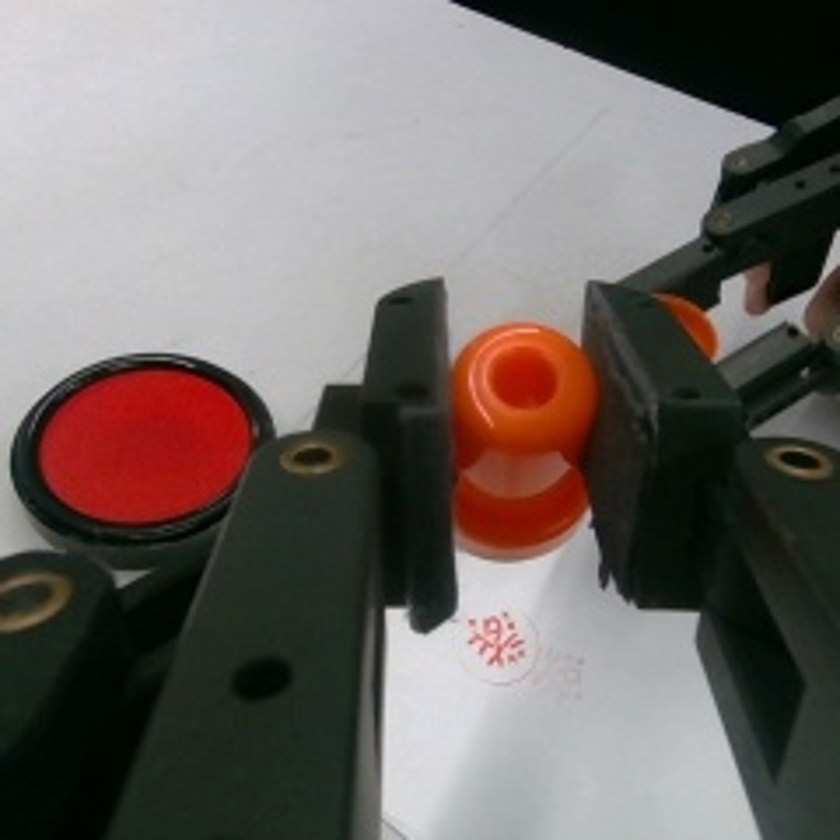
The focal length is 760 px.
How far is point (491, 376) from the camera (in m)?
0.097
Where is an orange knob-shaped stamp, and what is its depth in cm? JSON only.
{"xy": [519, 372], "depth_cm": 9.9}
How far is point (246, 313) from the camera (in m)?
0.269
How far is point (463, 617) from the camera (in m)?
0.207
